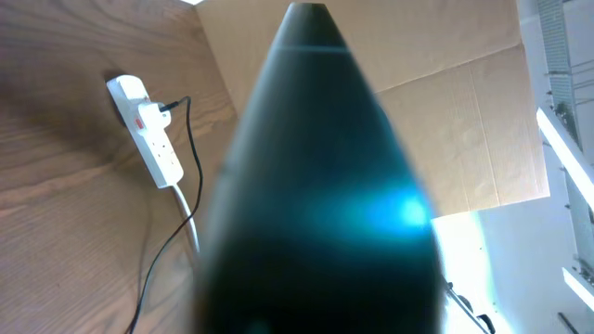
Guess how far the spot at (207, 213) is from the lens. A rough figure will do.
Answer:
About 68 cm from the camera.
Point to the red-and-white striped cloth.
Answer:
I can't find the red-and-white striped cloth in this picture.
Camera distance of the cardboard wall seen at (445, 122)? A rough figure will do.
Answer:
The camera is 81 cm from the cardboard wall seen at (445, 122).
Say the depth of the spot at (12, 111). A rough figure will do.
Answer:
I'd say 36 cm.
